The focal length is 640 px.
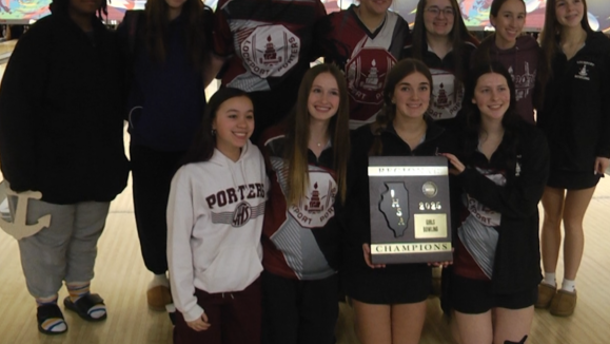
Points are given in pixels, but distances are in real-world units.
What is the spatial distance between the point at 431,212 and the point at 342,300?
59cm

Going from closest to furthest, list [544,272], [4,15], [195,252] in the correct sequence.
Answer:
[195,252], [544,272], [4,15]

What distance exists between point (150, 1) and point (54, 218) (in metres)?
0.68

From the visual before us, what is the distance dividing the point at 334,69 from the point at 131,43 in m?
0.62

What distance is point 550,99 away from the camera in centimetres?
200

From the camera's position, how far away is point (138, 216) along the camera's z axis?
200 cm

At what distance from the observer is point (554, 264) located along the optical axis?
2.12 metres

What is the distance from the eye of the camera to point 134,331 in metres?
1.94

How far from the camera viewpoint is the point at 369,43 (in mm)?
1987

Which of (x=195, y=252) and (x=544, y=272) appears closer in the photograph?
(x=195, y=252)

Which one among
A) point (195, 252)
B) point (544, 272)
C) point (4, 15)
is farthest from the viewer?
point (4, 15)

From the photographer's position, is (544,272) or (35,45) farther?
(544,272)

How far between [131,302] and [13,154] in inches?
25.9

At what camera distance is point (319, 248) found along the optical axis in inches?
70.0

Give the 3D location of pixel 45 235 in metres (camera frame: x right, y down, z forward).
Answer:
(-0.74, 0.18, 1.87)

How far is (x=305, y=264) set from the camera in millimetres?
1775

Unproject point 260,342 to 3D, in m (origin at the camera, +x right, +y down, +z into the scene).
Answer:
(-0.12, 0.46, 1.76)

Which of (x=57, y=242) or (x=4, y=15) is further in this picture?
(x=4, y=15)

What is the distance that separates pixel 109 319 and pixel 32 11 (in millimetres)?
8258

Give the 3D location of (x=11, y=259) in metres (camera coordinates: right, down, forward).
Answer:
(-1.11, 0.33, 2.46)

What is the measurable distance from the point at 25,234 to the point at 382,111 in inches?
42.0

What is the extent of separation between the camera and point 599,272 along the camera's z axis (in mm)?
2380

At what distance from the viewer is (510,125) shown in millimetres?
1777
